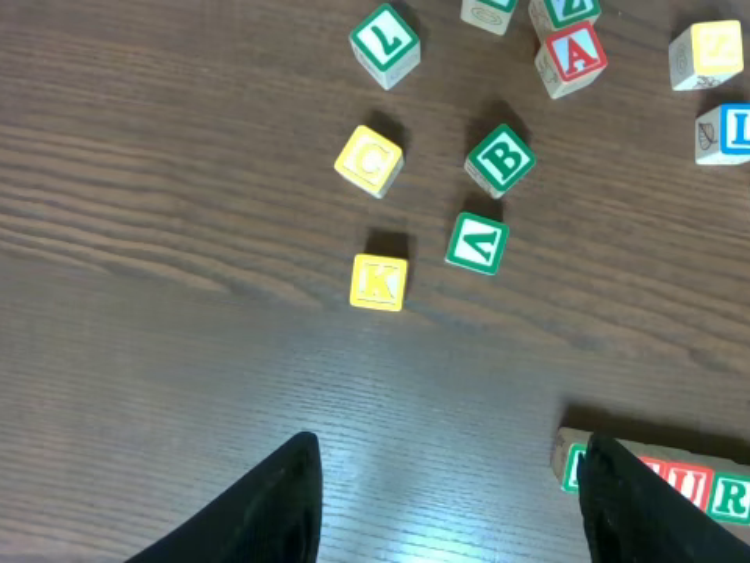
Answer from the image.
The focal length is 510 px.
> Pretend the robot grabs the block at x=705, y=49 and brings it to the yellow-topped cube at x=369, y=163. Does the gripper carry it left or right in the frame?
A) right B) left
B
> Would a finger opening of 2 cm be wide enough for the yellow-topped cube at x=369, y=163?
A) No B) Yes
A
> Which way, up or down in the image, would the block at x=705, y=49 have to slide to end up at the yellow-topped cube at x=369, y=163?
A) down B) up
A
